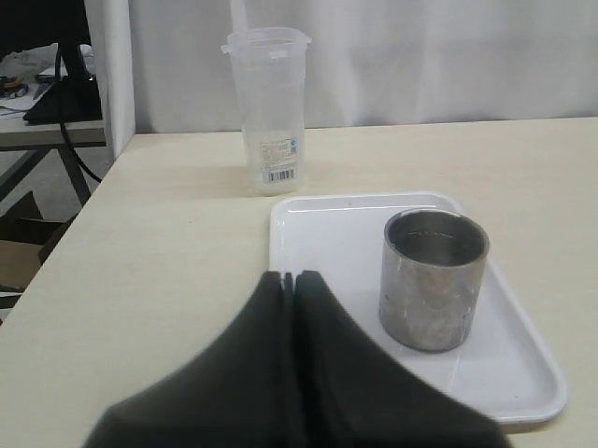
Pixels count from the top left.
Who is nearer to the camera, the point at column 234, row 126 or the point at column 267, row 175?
Of the two, the point at column 234, row 126 and the point at column 267, row 175, the one nearest the camera is the point at column 267, row 175.
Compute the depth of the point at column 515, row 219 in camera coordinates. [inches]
The distance between the lens and the point at column 515, row 219 is 18.5 inches.
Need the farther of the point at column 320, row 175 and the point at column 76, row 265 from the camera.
Given the point at column 320, row 175 and the point at column 76, row 265, the farther one from the lens is the point at column 320, row 175.
